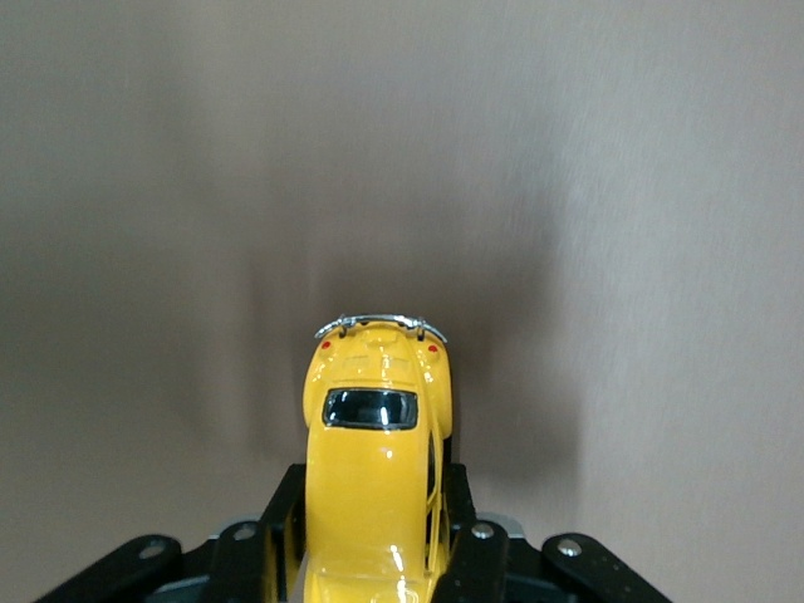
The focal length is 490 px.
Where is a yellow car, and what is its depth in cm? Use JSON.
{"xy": [378, 390], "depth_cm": 12.9}
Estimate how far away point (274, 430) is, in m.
0.170
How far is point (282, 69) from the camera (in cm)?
15.4
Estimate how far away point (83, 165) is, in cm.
16.8
